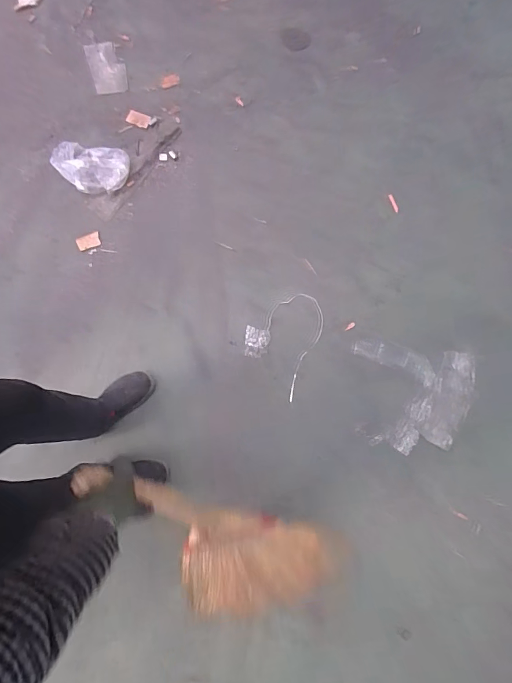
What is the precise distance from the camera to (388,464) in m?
1.14

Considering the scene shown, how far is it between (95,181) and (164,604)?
1.29 metres

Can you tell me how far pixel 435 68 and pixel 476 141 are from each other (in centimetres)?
32.0

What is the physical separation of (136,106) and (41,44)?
40.4cm

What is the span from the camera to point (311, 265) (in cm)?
125.4

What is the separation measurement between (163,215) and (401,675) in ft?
4.93

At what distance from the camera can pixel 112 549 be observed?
46.4 cm

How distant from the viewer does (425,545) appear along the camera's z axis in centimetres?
108.1

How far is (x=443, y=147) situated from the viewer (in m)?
1.38

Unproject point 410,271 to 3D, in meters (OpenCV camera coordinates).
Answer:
(0.516, -0.234, 1.267)

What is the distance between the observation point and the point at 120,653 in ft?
3.27

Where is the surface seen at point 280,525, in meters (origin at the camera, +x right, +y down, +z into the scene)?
(0.066, 0.490, 1.010)

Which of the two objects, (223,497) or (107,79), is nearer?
(223,497)

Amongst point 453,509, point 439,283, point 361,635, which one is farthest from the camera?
point 439,283

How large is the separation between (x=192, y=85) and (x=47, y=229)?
2.381 ft

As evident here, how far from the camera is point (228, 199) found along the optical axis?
1312 millimetres

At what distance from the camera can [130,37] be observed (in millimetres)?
1387

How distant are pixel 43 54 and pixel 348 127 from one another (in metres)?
1.14

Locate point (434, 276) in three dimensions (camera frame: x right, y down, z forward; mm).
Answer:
(594, -217, 1259)

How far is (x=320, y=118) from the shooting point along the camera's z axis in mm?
1353

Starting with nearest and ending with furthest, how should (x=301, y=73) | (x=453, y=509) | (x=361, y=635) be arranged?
(x=361, y=635) < (x=453, y=509) < (x=301, y=73)

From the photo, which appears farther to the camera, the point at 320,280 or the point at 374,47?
the point at 374,47
